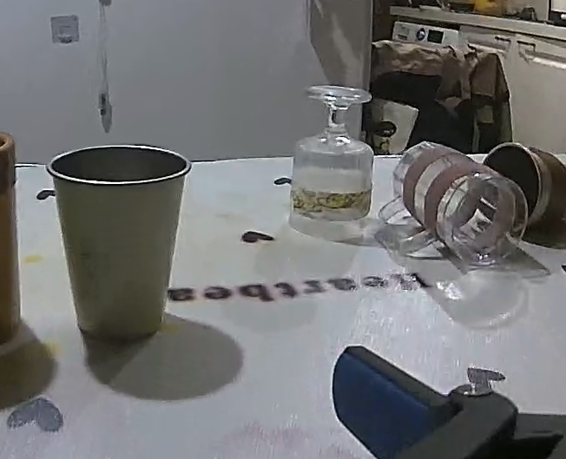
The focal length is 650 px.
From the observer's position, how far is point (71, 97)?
1.25 meters

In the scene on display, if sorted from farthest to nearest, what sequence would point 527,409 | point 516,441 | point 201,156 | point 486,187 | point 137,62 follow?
point 201,156 → point 137,62 → point 486,187 → point 527,409 → point 516,441

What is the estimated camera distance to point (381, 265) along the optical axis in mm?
507

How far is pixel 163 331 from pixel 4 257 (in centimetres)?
10.6

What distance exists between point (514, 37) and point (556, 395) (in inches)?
93.86

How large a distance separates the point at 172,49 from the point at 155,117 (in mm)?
146

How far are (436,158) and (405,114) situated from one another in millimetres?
978

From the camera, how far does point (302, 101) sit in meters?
1.39

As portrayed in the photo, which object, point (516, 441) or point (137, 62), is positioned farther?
point (137, 62)

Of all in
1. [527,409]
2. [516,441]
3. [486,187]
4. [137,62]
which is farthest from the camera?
[137,62]

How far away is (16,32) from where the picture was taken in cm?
116.8

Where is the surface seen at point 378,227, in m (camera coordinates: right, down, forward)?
(0.088, -0.001, 0.587)

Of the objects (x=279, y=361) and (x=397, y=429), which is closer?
(x=397, y=429)

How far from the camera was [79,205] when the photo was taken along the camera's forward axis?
33.3cm

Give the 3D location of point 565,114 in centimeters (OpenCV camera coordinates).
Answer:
(105.3, -39.4, 218.5)

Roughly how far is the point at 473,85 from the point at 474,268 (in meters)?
1.18

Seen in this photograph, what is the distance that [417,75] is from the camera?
5.022 feet

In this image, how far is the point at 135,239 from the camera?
34.9 centimetres

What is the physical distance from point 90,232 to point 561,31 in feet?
7.42

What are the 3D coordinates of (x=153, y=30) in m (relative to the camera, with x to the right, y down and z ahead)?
(-0.253, -0.403, 1.252)

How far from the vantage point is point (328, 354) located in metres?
0.38

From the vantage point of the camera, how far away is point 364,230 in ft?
1.87

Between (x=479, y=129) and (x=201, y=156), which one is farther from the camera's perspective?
(x=479, y=129)
